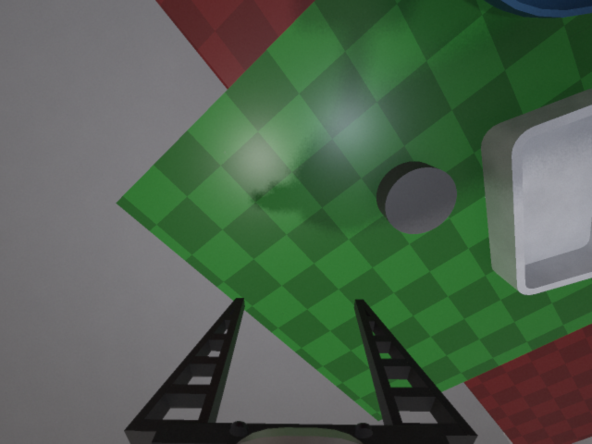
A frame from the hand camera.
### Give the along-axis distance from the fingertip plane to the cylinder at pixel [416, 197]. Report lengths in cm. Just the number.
8.5

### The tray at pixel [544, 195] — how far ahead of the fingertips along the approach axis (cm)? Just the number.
10.8

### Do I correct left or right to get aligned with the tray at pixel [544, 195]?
right

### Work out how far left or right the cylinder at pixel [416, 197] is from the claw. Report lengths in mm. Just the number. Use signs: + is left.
-93

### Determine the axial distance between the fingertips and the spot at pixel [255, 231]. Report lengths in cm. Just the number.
10.4

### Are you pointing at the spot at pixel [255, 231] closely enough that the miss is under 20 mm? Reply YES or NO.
NO

